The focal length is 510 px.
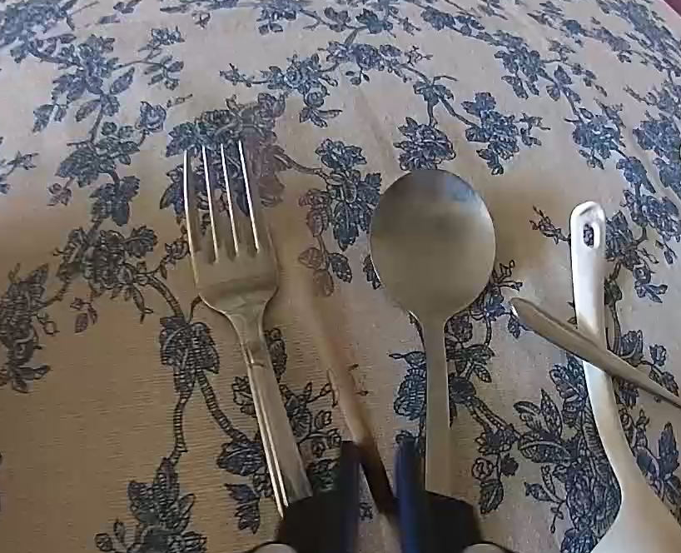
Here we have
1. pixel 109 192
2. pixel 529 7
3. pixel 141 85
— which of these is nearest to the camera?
pixel 109 192

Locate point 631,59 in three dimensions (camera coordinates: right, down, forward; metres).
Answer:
(0.196, -0.156, 0.291)

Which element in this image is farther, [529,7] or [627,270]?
[529,7]

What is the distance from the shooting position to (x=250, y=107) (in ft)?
0.69

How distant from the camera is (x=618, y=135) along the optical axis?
233 mm

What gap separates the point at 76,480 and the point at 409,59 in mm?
231

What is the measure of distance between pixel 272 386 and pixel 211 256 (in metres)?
0.05

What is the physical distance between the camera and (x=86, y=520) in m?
0.12

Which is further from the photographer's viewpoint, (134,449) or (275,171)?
(275,171)

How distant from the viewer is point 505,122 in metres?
0.22

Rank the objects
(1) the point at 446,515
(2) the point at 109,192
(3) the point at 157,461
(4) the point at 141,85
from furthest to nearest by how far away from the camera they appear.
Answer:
(4) the point at 141,85 → (2) the point at 109,192 → (3) the point at 157,461 → (1) the point at 446,515

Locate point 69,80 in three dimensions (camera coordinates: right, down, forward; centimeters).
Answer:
(-13.4, -9.9, 21.4)

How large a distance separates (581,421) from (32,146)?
0.24 m

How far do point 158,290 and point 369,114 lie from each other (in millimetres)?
116

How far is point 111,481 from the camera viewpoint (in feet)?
0.41

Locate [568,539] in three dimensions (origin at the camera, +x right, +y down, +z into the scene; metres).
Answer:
(0.067, 0.076, 0.125)

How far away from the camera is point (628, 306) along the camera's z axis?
17.3 centimetres

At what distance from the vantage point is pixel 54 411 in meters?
0.13

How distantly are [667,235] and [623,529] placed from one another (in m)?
0.14

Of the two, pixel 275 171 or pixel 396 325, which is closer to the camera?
pixel 396 325

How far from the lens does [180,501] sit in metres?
0.12

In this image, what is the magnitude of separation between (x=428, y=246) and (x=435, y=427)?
0.190 feet

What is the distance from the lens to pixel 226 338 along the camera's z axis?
151mm
